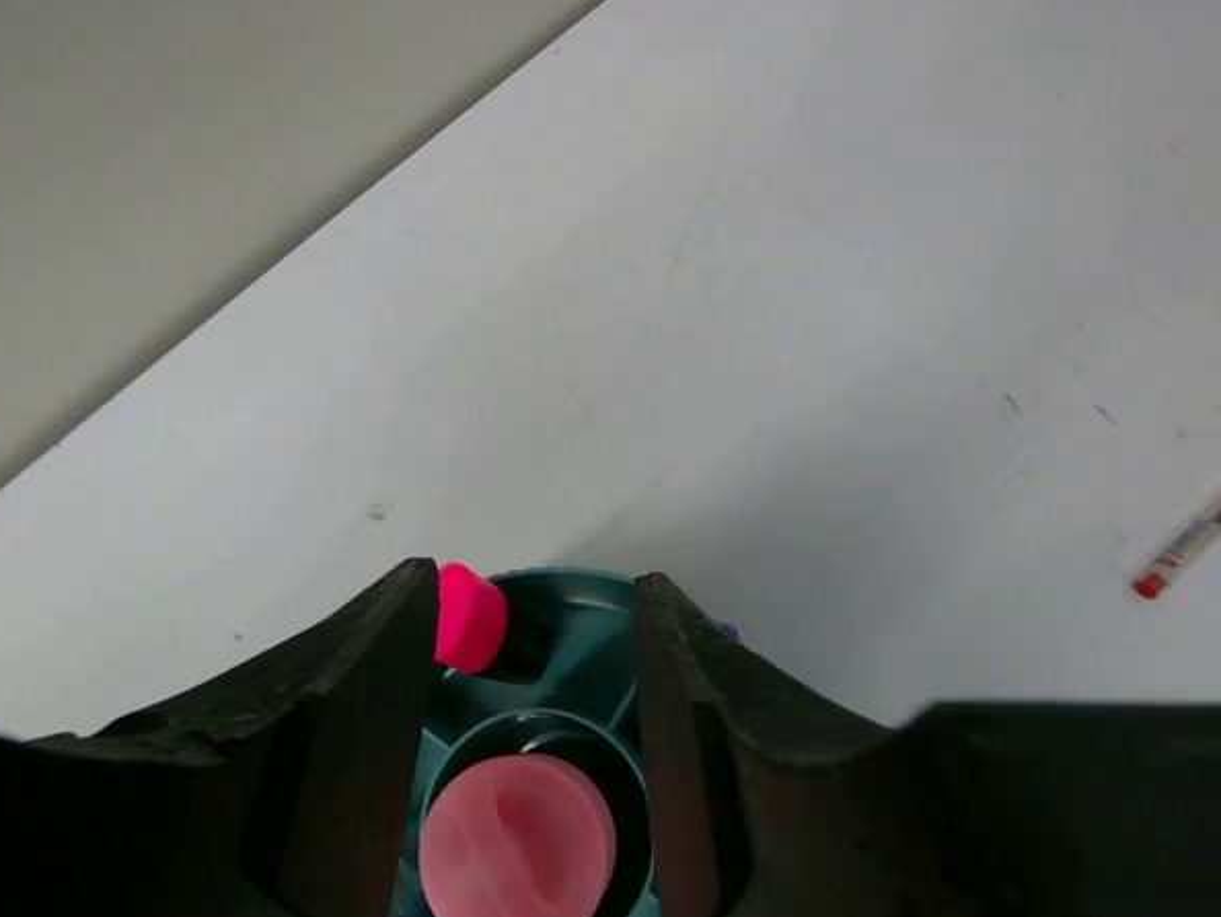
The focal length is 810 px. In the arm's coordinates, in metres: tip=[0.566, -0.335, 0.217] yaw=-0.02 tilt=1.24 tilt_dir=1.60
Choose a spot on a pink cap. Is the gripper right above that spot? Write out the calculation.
Pink cap: at (519, 841)
Spot straight below the gripper: (597, 669)
Gap right in the image: about -0.010 m
Gap up in the image: about -0.046 m
Image right, in the arm's axes = (cos(yaw), sin(yaw)) = (cos(-0.02), sin(-0.02)) = (1.000, -0.020)
Image up, in the arm's axes = (-sin(yaw), cos(yaw)) = (0.020, 1.000)
Move = gap right * image right + gap up * image up = -0.010 * (1.000, -0.020) + (-0.046) * (0.020, 1.000) = (-0.011, -0.046) m
Target = tip + move = (0.566, -0.335) + (-0.011, -0.046) = (0.555, -0.381) m
Distance to move = sqrt((-0.011)^2 + (-0.046)^2) = 0.047 m
Lined up (within 0.02 m)? 0.047 >= 0.02, so no
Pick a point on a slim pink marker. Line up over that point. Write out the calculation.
Slim pink marker: at (1187, 547)
Spot straight below the gripper: (597, 669)
Gap right in the image: about 0.221 m
Gap up in the image: about 0.054 m
Image right, in the arm's axes = (cos(yaw), sin(yaw)) = (cos(-0.02), sin(-0.02)) = (1.000, -0.020)
Image up, in the arm's axes = (-sin(yaw), cos(yaw)) = (0.020, 1.000)
Move = gap right * image right + gap up * image up = 0.221 * (1.000, -0.020) + 0.054 * (0.020, 1.000) = (0.222, 0.050) m
Target = tip + move = (0.566, -0.335) + (0.222, 0.050) = (0.788, -0.285) m
Distance to move = sqrt(0.222^2 + 0.050^2) = 0.228 m
Lined up before moving (within 0.02 m)? 0.228 >= 0.02, so no
